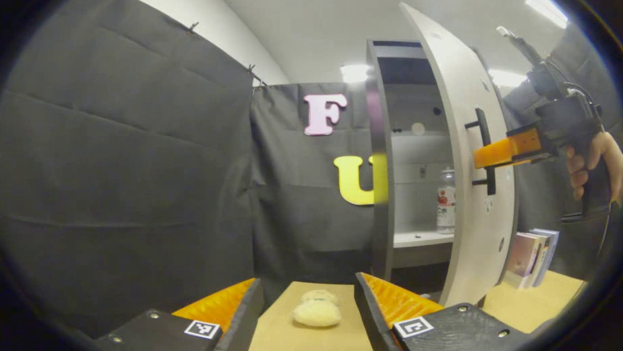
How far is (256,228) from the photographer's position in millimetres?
1140

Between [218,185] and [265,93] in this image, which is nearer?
[218,185]

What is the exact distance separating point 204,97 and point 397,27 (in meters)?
2.450

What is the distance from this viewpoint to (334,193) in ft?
3.878

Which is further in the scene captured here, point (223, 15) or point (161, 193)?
point (223, 15)

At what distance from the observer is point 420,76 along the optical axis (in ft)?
2.263

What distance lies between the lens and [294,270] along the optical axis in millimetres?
1068

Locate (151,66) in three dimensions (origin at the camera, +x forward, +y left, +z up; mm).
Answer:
(590, 658, 502)

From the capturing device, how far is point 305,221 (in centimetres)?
114.1

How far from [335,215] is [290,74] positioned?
10.248 ft

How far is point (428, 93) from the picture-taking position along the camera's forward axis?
794 mm

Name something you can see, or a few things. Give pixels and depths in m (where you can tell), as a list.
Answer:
- shelf (418, 236): 0.538 m
- pale plush toy (316, 313): 0.516 m
- cabinet door (469, 143)
- bottle (446, 200): 0.515 m

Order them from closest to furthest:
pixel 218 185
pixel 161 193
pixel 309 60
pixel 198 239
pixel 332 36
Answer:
pixel 161 193 < pixel 198 239 < pixel 218 185 < pixel 332 36 < pixel 309 60

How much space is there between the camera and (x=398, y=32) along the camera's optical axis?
1953 millimetres

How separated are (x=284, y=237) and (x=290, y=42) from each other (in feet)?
9.021

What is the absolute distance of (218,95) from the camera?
1.048 m

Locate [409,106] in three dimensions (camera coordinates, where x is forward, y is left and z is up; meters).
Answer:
(0.809, -0.425, 0.330)

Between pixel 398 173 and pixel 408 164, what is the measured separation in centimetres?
5.6
